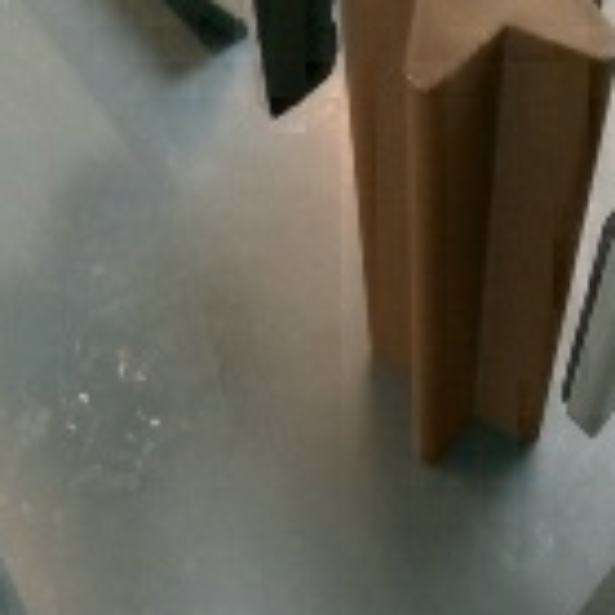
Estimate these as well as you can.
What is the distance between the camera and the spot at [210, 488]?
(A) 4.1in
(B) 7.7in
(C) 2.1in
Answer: B
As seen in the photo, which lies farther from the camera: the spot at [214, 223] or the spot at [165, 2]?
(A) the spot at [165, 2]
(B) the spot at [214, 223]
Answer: A
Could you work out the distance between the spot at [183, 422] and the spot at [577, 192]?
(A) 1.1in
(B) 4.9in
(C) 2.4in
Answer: B
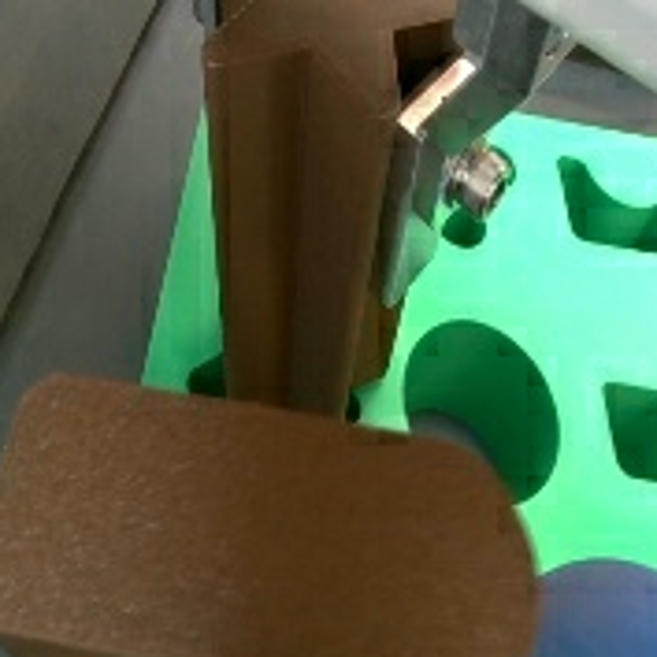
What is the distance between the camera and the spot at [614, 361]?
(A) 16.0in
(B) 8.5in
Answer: B
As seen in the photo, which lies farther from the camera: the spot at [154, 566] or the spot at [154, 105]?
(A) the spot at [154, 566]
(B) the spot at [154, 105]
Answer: B
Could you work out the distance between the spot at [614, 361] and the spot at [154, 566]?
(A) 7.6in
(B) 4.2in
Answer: A
